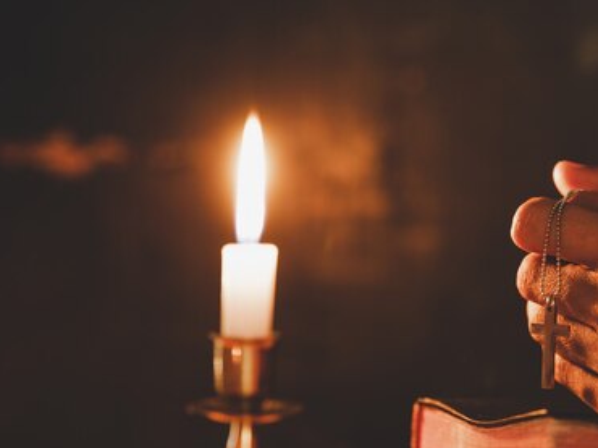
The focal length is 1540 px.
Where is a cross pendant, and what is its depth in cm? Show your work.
Position in the image: (550, 342)
Edges: (547, 387), (551, 298)
Size in pixels = sqrt((551 - 547)^2 + (387 - 298)^2) = 89 px
True size: about 3.1 cm
Depth = focal length * true size / size in pixels = 1540 * 3.1 / 89 = 53.6 cm
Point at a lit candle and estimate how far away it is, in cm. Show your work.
Position in the image: (249, 249)
Edges: (246, 337), (252, 114)
Size in pixels = sqrt((252 - 246)^2 + (337 - 114)^2) = 223 px
True size: about 8.8 cm
Depth = focal length * true size / size in pixels = 1540 * 8.8 / 223 = 60.8 cm
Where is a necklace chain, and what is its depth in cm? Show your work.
Position in the image: (558, 261)
Edges: (547, 303), (560, 199)
Size in pixels = sqrt((560 - 547)^2 + (303 - 199)^2) = 105 px
True size: about 3.5 cm
Depth = focal length * true size / size in pixels = 1540 * 3.5 / 105 = 51.3 cm
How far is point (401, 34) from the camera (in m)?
0.727
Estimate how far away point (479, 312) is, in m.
0.739
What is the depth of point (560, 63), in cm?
72.8
